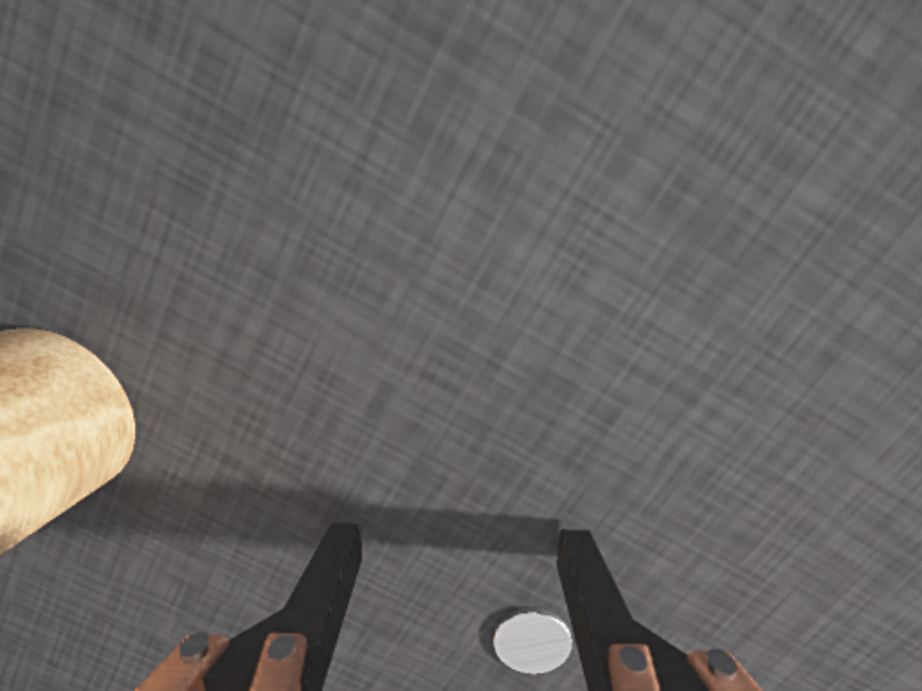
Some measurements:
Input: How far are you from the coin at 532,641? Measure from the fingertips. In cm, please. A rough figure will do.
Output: 4
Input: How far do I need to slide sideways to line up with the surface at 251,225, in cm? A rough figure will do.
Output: left: 5
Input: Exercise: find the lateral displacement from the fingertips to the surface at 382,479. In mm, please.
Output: left: 20
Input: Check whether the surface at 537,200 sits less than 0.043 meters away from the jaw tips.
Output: No
